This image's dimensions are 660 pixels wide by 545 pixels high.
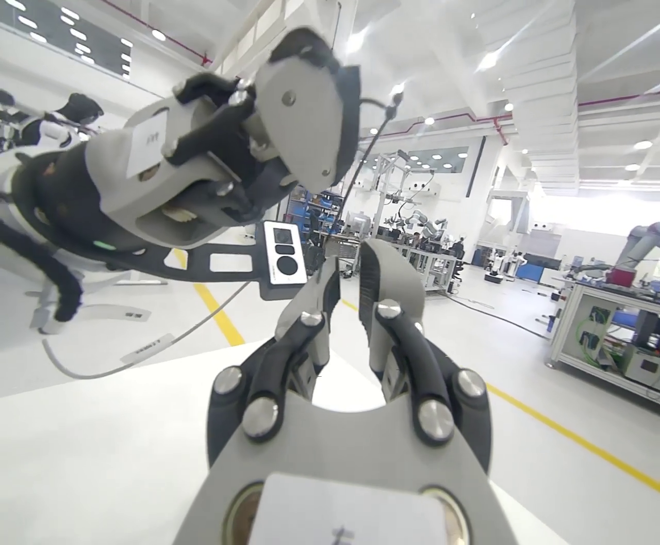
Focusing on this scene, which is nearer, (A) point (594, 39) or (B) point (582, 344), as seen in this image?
(B) point (582, 344)

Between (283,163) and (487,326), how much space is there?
386.8cm

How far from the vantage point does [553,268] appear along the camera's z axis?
6.127 meters

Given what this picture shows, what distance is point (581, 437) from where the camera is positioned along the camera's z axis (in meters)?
1.510

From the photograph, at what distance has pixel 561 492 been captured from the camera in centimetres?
111.1

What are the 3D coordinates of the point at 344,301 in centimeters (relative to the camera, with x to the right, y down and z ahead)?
(-7.4, 61.1, 306.5)

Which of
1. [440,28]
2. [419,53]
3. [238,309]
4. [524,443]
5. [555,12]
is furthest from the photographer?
[419,53]

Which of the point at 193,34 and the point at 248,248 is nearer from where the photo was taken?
the point at 248,248

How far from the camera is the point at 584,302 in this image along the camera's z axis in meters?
2.344

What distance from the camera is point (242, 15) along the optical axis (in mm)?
4956

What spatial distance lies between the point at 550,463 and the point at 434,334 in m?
1.369

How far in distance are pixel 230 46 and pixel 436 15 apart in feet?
15.620

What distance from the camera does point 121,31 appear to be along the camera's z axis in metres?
5.029

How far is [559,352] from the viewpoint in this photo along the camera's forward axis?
2415mm

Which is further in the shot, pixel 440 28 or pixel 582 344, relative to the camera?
pixel 440 28

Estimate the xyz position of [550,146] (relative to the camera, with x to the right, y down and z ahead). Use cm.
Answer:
(493.4, -267.2, 565.2)

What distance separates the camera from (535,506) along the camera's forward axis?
102.0 centimetres

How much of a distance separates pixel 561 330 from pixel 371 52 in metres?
6.000

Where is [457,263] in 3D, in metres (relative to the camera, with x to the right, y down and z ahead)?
(2.292, 0.189, 4.864)

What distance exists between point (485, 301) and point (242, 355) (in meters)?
5.084

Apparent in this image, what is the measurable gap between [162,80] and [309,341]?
28.217 ft

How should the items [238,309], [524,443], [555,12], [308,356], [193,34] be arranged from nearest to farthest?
[308,356] → [524,443] → [238,309] → [555,12] → [193,34]

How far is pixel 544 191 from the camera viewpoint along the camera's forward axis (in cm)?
652.3
